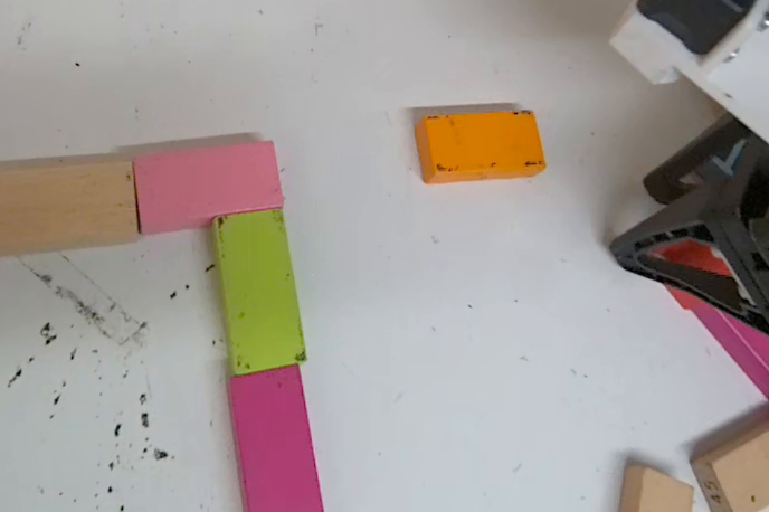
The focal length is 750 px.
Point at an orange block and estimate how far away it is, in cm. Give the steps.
Pixel: (477, 147)
Edges: (419, 150), (542, 142)
Apparent size = √((542 - 419)² + (150 - 142)²) = 123 px
Actual size ≈ 6.0 cm
Depth = focal length · actual size / apparent size = 750 · 6.0 / 123 = 36.6 cm
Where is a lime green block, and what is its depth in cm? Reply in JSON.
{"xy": [246, 235], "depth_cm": 30.7}
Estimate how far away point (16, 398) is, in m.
0.282
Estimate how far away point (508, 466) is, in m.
0.313
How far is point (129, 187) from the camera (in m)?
0.303
